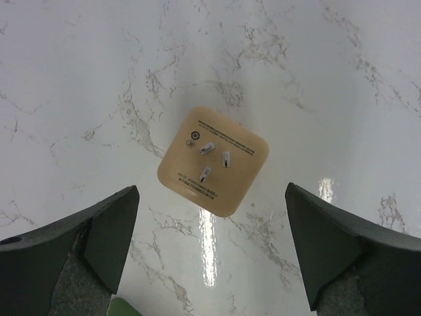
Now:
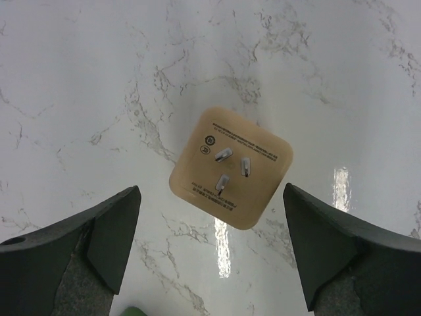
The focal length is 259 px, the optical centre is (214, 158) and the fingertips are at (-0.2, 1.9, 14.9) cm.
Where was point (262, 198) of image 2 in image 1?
[241, 187]
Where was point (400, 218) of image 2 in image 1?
[367, 213]
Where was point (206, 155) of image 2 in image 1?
[191, 149]
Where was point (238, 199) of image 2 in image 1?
[219, 188]
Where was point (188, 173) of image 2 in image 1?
[175, 164]
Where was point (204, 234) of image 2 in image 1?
[188, 227]
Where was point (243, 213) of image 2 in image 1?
[224, 201]
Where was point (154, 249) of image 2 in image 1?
[140, 241]
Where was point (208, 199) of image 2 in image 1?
[192, 188]
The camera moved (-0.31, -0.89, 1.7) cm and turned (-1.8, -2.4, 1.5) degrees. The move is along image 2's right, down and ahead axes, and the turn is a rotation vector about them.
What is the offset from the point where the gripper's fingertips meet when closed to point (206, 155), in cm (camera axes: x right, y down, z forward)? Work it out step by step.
In image 1: (191, 149)
Lens distortion: small
Corrected for the turn = (191, 149) rotated by (1.8, 2.4, -1.5) degrees = (202, 141)
Disparity in y = 141 - 155 = -14 px
Pixels from centre = 141 - 158 = -17 px
Depth = (focal length * move down - pixels from centre * move ahead) / disparity = (259 * (-0.89) - (-17) * 1.7) / (-14) = (-230.51 - (-28.9)) / (-14) = -201.61 / (-14) = 14.4 cm
Right of the camera = (x - centre x) * depth / focal length = (206 - 214) * 14.4 / 259 = -0.4 cm
Down from the camera = (y - centre y) * depth / focal length = (155 - 158) * 14.4 / 259 = -0.2 cm
From the fingertips = (right, down, depth) - fingertips = (-0.4, -0.2, 14.4) - (-0.2, 1.9, 14.9) = (-0.2, -2.1, -0.5) cm
Is that point where the fingertips would close? maybe
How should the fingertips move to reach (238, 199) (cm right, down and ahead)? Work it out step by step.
In image 1: (219, 188)
Lens distortion: small
Corrected for the turn = (219, 188) rotated by (1.8, 2.4, -1.5) degrees = (231, 180)
Disparity in y = 180 - 199 = -19 px
Pixels from centre = 180 - 158 = 22 px
Depth = (focal length * move down - pixels from centre * move ahead) / disparity = (259 * (-0.89) - 22 * 1.7) / (-19) = (-230.51 - 37.4) / (-19) = -267.91 / (-19) = 14.1 cm
Right of the camera = (x - centre x) * depth / focal length = (238 - 214) * 14.1 / 259 = 1.3 cm
Down from the camera = (y - centre y) * depth / focal length = (199 - 158) * 14.1 / 259 = 2.2 cm
From the fingertips = (right, down, depth) - fingertips = (1.3, 2.2, 14.1) - (-0.2, 1.9, 14.9) = (1.5, 0.3, -0.8) cm
Is that point where the fingertips would close? yes
